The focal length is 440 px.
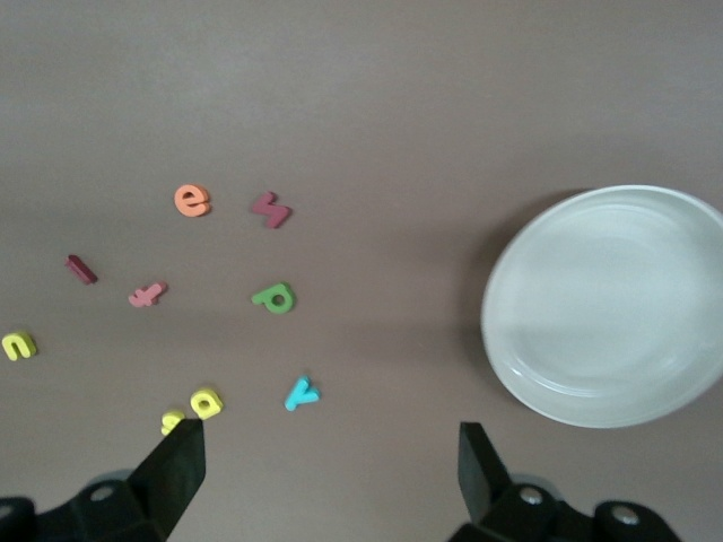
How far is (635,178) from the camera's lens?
328 mm

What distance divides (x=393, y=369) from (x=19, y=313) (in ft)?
1.148

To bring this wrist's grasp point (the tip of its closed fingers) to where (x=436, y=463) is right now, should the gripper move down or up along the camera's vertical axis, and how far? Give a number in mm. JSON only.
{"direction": "down", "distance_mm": 120}

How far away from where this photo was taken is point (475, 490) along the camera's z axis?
0.127 meters

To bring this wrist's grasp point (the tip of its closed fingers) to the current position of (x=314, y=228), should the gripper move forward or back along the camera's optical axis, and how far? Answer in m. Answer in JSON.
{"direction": "forward", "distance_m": 0.195}

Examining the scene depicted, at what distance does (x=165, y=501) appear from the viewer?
0.393 ft

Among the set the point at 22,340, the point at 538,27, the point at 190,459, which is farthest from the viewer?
the point at 22,340

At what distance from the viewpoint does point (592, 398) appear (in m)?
0.369

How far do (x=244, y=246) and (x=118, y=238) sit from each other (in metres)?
0.112

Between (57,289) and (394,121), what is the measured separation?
0.334 metres

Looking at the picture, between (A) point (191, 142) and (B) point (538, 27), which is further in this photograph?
(A) point (191, 142)

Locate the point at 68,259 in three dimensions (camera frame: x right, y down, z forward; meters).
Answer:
(-0.257, -0.012, 0.377)

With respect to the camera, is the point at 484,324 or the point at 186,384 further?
the point at 186,384

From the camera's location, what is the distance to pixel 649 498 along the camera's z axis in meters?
0.401

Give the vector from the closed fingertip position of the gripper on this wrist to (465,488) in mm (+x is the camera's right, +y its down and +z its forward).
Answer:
(43, 9, -25)

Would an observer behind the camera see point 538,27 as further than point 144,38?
No

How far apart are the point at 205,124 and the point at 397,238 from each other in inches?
6.96

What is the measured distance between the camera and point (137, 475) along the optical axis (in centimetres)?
11.4

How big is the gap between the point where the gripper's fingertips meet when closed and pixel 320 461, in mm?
287

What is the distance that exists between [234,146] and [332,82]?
0.092 meters

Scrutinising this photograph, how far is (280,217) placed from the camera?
350mm

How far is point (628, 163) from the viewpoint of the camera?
1.068 ft

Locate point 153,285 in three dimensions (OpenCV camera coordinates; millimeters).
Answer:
(-182, 11, 375)

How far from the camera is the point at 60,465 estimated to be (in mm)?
448

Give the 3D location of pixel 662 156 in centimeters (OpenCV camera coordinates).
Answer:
(22.2, -8.7, 32.2)

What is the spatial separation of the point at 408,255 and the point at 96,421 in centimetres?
35.0

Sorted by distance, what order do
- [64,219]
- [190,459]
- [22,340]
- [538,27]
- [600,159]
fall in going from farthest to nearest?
[22,340] → [64,219] → [600,159] → [538,27] → [190,459]
